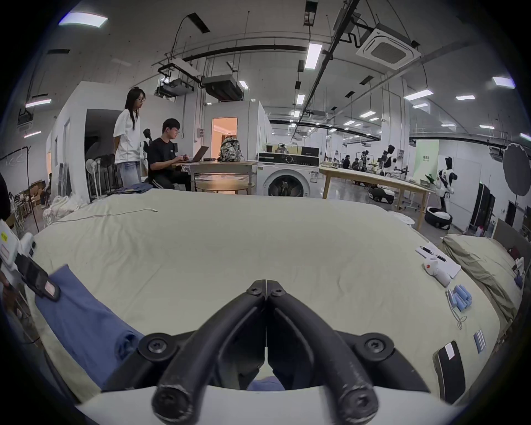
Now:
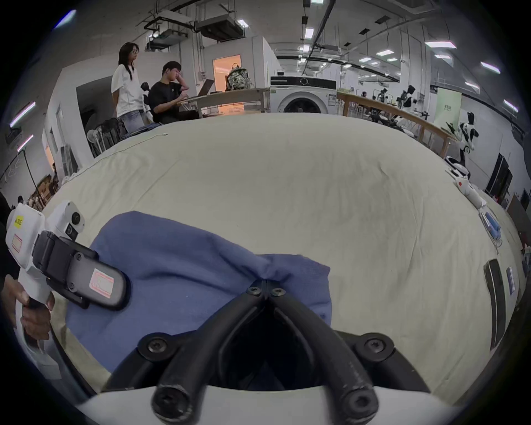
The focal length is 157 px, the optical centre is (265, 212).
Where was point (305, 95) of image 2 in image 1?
[289, 172]
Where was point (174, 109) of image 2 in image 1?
[168, 169]
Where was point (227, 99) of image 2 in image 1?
[218, 168]
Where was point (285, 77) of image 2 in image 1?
[272, 154]
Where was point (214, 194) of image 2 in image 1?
[194, 314]
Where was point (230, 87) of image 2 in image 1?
[222, 157]
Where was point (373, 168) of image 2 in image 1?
[331, 284]
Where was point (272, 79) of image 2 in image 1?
[260, 155]
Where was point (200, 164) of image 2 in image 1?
[183, 274]
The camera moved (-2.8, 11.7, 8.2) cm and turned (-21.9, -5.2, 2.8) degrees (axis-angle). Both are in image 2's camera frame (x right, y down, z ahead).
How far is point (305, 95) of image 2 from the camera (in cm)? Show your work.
Match in image 1: (289, 172)
Lens distortion: too large to triangulate
Depth ≈ 108.9 cm
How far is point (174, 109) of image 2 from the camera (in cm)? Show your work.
Match in image 1: (168, 169)
Lens distortion: too large to triangulate
Depth ≈ 137.0 cm
